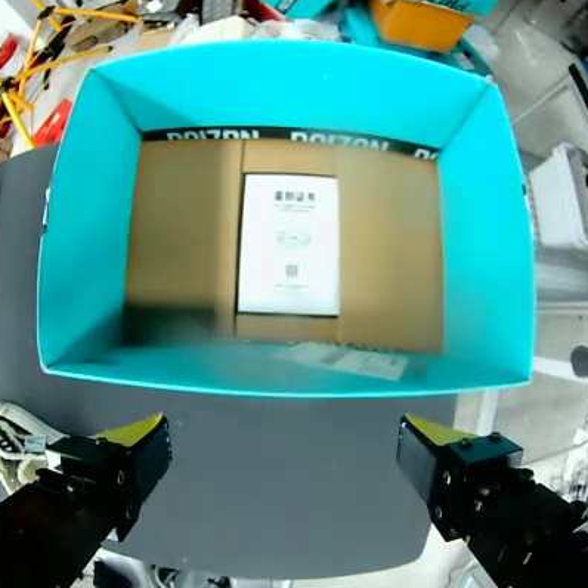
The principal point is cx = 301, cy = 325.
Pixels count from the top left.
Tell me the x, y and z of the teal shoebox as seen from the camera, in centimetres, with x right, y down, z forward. (-19.2, -7.8, 23.6)
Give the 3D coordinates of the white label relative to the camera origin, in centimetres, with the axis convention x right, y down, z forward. (0.1, -7.7, 34.7)
